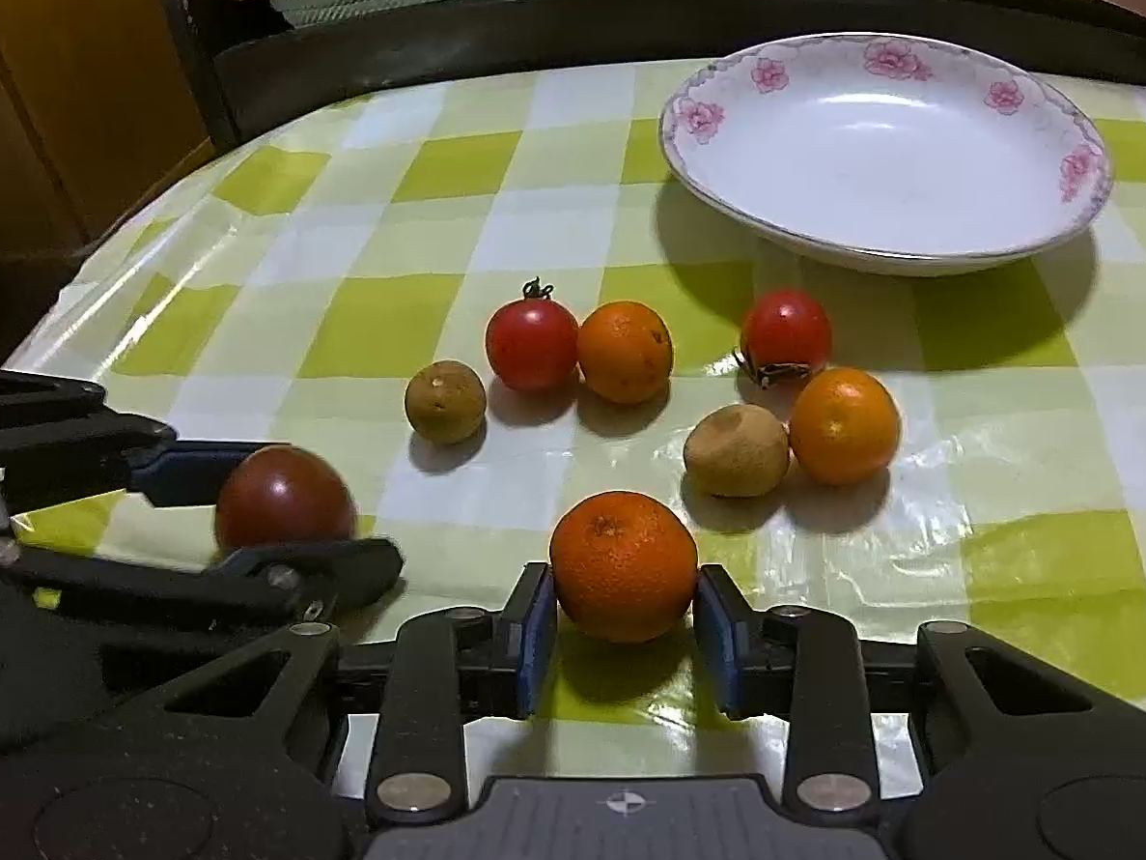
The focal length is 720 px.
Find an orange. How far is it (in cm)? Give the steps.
Location: (623, 557)
Edge pixels: (623, 492), (623, 643)
Size in pixels = 643 - 492 = 151 px
True size ≈ 3.0 cm
Distance from the camera = focal length * true size / size in pixels = 720 * 3.0 / 151 = 14.3 cm
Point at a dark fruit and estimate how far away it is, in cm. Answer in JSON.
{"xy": [285, 492], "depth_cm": 16.4}
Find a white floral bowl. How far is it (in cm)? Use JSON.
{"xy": [902, 156], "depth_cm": 28.1}
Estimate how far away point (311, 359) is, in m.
0.25
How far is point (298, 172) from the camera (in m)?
0.35
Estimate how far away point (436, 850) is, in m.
0.05
